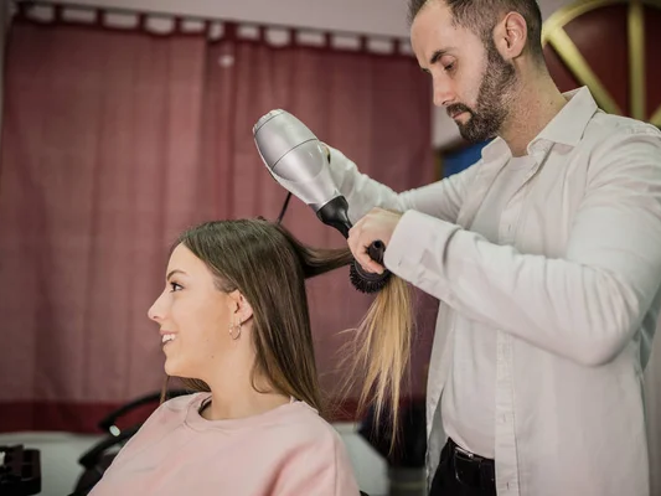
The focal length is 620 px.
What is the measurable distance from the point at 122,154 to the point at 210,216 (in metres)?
0.48

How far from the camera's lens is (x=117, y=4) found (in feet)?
9.35

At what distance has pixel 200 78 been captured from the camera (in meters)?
2.90

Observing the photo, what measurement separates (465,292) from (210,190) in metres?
2.10

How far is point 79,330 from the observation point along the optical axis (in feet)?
9.09

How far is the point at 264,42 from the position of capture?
9.78 ft

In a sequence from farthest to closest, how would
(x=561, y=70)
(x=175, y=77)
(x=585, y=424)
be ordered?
(x=175, y=77) → (x=561, y=70) → (x=585, y=424)

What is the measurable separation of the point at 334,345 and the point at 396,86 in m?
1.31

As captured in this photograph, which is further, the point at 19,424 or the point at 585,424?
the point at 19,424

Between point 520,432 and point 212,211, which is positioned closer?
point 520,432

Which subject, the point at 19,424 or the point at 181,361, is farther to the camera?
the point at 19,424

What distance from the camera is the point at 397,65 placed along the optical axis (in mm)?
3096

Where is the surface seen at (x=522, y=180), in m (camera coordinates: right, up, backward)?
(0.41, 0.14, -1.30)

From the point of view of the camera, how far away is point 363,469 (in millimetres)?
3042

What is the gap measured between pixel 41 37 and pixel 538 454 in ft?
8.74

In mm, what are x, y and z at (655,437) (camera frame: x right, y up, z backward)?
(1328, -773, -2516)

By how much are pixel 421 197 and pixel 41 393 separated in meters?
2.00

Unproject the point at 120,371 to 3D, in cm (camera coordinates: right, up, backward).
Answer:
(-94, -55, -279)

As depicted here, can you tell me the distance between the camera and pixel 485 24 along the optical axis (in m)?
1.23

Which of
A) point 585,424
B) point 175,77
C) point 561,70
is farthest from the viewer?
point 175,77

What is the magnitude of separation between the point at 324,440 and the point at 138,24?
2370mm

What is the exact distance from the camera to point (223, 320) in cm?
129

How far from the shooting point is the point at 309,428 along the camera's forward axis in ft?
3.87
